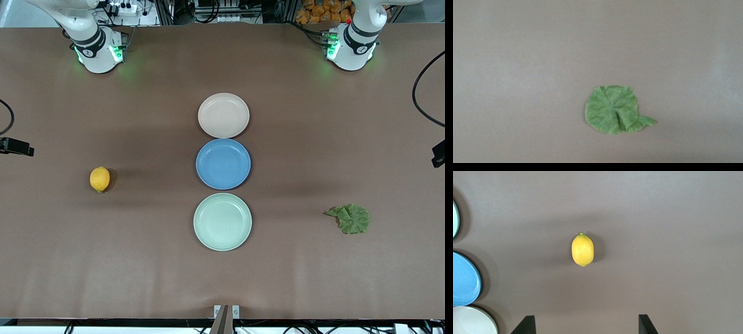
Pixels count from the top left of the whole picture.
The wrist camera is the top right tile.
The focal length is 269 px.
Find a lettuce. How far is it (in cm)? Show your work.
Location: (614, 109)
Opposite edges: (620, 86), (620, 132)
Size in the image = 132 - 86 = 46 px
Real size ≈ 10.1 cm
Distance from the camera = focal length × real size / size in the image = 269 × 10.1 / 46 = 59.1 cm
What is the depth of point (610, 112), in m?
0.577
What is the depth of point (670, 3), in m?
0.569
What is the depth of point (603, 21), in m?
0.574
